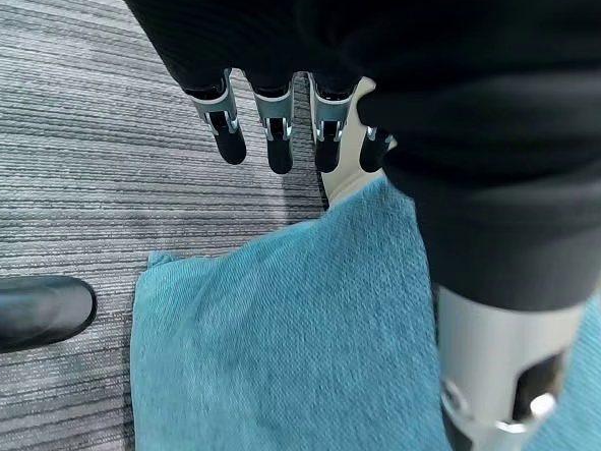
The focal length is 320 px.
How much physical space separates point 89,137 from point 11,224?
15.4 centimetres

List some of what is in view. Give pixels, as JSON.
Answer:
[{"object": "cushion", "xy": [272, 355]}]

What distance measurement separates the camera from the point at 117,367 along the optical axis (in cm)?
37.9

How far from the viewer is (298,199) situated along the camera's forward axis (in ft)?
1.883

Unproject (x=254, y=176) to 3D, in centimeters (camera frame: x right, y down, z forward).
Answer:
(-7.8, -8.3, 54.9)

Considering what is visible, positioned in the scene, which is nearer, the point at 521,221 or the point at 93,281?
the point at 521,221

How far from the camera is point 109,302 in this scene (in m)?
0.401

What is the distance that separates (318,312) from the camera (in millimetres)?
150

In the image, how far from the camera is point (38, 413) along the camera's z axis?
33.4 cm

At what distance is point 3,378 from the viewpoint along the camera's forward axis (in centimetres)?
33.1

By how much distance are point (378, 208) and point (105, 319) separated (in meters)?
0.395

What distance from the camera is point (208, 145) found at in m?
0.532

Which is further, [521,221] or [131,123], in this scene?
[131,123]

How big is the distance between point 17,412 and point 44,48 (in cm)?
49.1

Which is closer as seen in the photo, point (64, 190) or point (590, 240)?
point (590, 240)

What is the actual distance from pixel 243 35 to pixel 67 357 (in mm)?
432

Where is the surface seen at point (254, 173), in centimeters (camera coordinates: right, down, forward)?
(-7.9, -8.9, 55.1)

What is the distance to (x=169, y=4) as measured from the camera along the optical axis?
71mm
